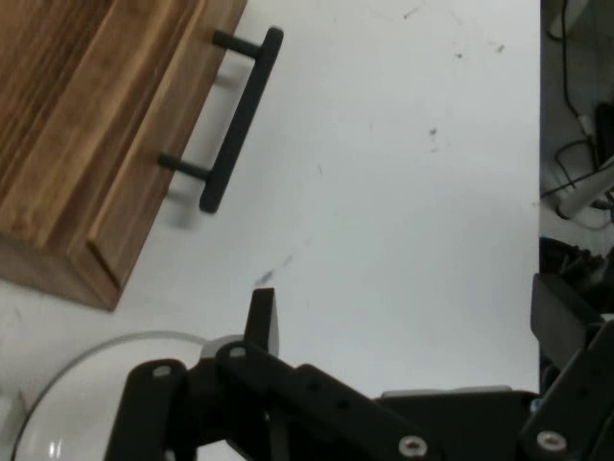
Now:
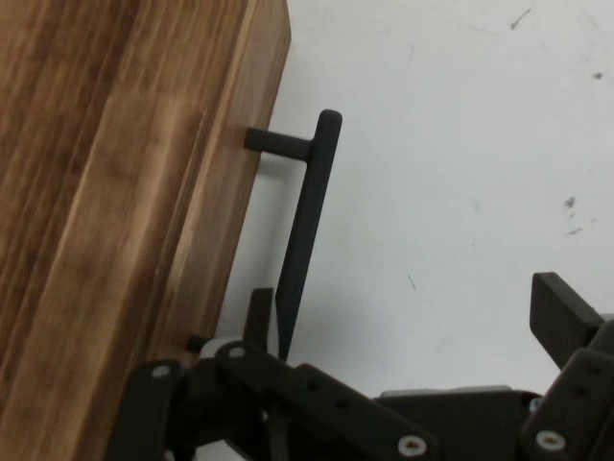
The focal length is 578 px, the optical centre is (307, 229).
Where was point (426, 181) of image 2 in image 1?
[337, 105]
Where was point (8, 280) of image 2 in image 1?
[50, 61]
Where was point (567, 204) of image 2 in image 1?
[431, 132]
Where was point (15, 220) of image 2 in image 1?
[59, 26]
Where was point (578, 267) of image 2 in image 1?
[435, 172]
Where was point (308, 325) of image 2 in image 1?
[241, 188]
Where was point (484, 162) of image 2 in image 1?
[378, 98]
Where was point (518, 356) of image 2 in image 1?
[389, 223]
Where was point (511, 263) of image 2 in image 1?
[390, 164]
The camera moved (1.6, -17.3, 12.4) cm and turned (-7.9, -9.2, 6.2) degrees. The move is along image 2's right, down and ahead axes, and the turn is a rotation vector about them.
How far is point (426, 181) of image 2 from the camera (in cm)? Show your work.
Same point in image 1: (337, 105)
Lens distortion: small
Corrected for the turn = (337, 105) rotated by (7.9, 9.2, -6.2) degrees = (416, 7)
Parallax in y = 7 - 181 = -174 px
Pixels from centre = 7 - 229 = -222 px
Depth = (focal length * move down - pixels from centre * move ahead) / parallax = (578 * (-17.3) - (-222) * 12.4) / (-174) = (-9999.4 - (-2752.8)) / (-174) = -7246.6 / (-174) = 41.6 cm
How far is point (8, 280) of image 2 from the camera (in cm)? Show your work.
Same point in image 1: (50, 61)
Lens distortion: small
Corrected for the turn = (50, 61) rotated by (7.9, 9.2, -6.2) degrees = (125, 8)
Parallax in y = 8 - 280 = -272 px
Pixels from centre = 8 - 229 = -221 px
Depth = (focal length * move down - pixels from centre * move ahead) / parallax = (578 * (-17.3) - (-221) * 12.4) / (-272) = (-9999.4 - (-2740.4)) / (-272) = -7259 / (-272) = 26.7 cm
